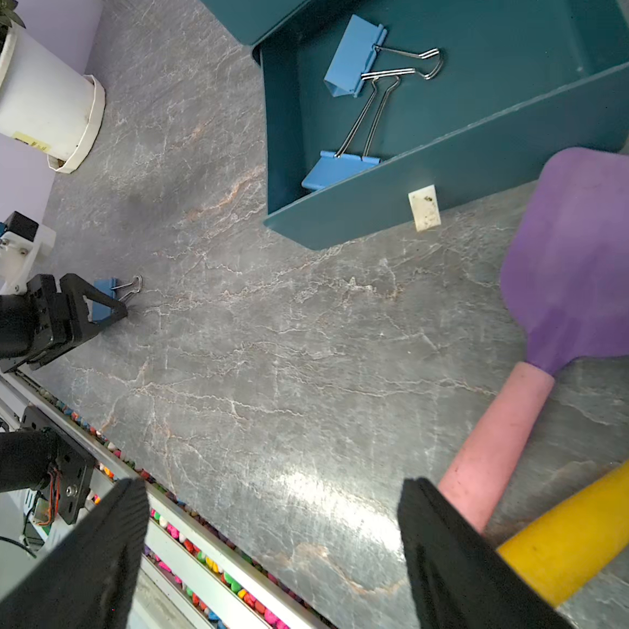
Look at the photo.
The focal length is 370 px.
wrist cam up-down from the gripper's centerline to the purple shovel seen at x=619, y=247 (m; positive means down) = -0.030
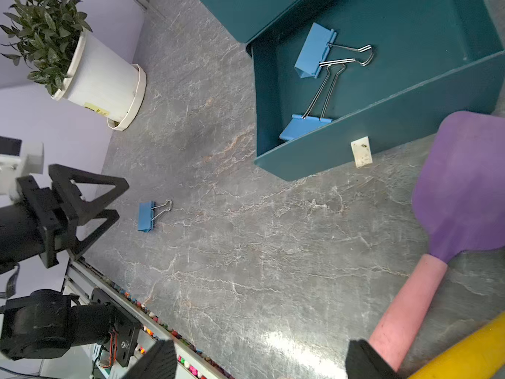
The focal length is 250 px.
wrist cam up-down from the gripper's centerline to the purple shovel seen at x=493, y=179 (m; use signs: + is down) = -0.032
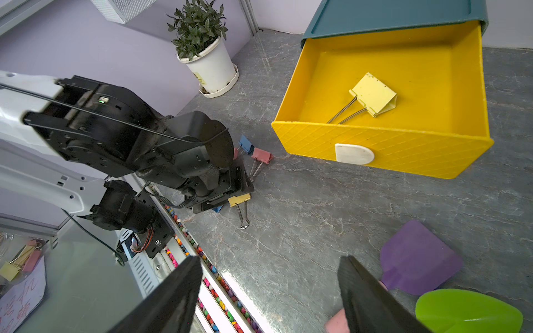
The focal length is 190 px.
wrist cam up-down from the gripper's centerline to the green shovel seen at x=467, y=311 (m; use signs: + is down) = 0.171
